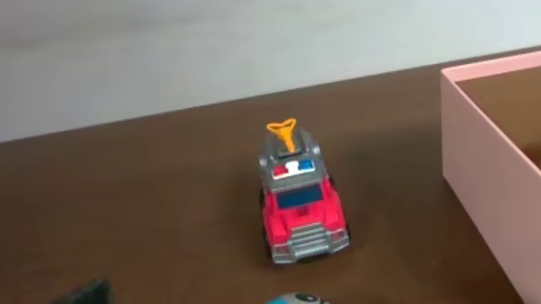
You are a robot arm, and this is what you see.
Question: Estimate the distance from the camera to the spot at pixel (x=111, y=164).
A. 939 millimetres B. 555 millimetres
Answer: B. 555 millimetres

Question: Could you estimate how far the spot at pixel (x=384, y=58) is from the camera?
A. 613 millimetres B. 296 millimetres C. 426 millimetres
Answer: A. 613 millimetres

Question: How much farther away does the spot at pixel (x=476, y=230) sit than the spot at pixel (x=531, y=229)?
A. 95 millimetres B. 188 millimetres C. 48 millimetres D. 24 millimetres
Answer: A. 95 millimetres

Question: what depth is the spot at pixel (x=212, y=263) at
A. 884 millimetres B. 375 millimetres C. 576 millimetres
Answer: B. 375 millimetres

